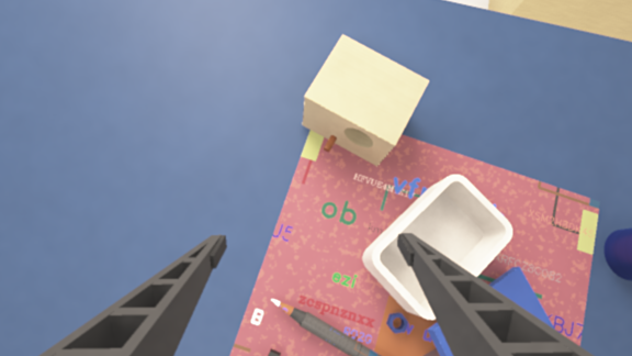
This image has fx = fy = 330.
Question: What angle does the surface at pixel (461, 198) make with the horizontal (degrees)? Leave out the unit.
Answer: 90

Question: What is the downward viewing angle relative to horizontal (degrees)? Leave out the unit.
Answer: 74

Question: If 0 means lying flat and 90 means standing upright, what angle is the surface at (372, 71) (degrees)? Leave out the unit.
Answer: 0

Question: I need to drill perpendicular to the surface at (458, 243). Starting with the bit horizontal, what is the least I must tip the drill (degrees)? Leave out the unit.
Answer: 90

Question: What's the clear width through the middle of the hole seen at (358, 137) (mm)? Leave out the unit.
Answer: 30

